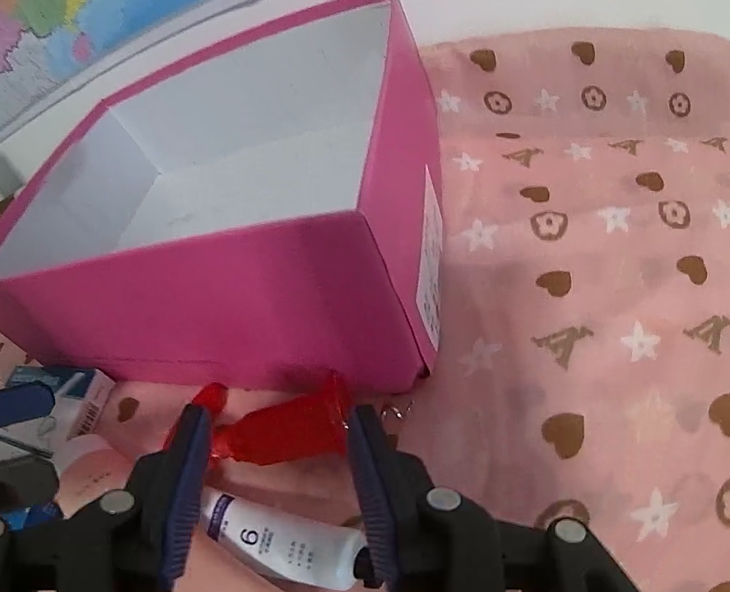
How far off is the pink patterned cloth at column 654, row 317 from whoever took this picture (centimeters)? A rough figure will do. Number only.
17
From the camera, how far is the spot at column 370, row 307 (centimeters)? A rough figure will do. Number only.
14
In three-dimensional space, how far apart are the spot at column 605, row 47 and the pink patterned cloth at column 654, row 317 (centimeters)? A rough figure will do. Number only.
21
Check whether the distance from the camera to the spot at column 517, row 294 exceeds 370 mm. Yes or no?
No.
